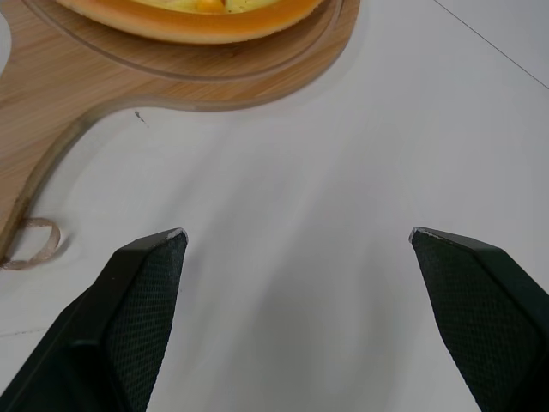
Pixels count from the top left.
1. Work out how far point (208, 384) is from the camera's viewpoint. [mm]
About 119 mm
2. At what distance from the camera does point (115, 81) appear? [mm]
About 136 mm
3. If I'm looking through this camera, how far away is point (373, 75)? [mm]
About 181 mm
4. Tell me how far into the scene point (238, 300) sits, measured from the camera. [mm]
About 129 mm
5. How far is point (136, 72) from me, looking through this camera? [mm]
About 139 mm
